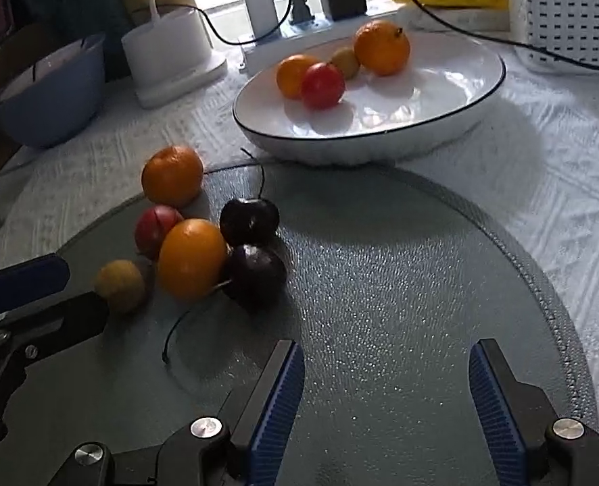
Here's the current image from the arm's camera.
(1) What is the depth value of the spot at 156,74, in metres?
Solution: ~0.403 m
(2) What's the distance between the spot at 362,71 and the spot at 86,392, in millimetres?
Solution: ~283 mm
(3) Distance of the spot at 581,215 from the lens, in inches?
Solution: ~6.2 in
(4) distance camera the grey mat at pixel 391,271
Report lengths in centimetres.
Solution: ~16.7 cm
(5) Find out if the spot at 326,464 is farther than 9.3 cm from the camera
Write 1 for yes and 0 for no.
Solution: 1
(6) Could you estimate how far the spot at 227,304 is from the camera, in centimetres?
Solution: ~17.9 cm
